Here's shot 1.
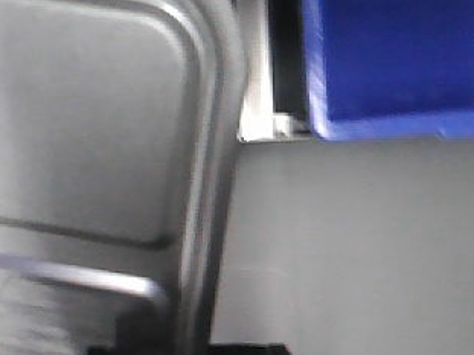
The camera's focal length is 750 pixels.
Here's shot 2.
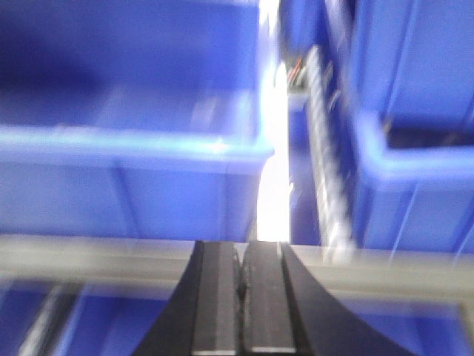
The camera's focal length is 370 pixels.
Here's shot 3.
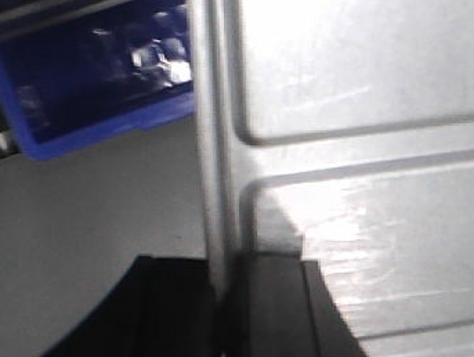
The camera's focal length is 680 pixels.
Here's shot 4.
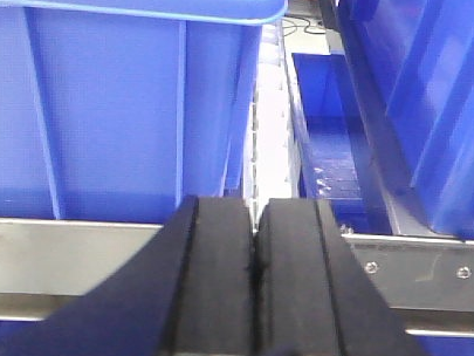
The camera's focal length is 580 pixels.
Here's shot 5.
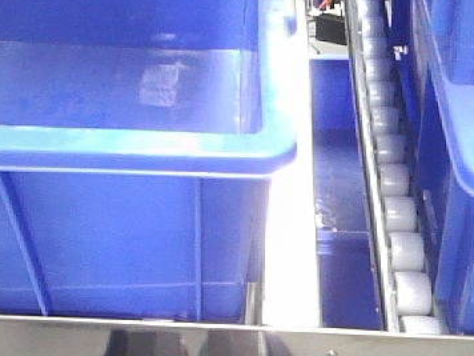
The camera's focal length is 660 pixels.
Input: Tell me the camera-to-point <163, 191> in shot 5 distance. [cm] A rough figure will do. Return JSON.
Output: {"value_cm": 34}
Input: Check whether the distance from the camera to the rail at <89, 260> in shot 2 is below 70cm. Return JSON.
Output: {"value": true}
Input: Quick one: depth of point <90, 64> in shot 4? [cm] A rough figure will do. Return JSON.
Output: {"value_cm": 26}
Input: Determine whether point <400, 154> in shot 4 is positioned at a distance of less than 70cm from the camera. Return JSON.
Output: {"value": true}
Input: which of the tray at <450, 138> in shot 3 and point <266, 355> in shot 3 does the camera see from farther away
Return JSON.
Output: {"value": "tray at <450, 138> in shot 3"}
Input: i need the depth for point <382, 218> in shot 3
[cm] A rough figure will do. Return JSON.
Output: {"value_cm": 13}
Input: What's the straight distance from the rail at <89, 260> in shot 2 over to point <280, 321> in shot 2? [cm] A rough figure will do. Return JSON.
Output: {"value_cm": 42}
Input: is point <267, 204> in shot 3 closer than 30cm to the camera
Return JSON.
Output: {"value": true}
